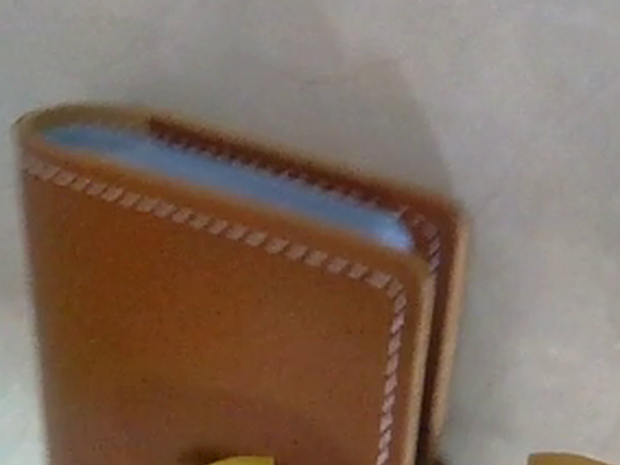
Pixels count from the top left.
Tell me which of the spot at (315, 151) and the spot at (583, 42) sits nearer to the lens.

the spot at (583, 42)

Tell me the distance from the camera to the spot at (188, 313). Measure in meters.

approximately 0.121 m

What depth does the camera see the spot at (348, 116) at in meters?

approximately 0.123 m

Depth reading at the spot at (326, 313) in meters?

approximately 0.109 m

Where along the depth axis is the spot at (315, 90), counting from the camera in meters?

approximately 0.125 m

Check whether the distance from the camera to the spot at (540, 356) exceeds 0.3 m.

no

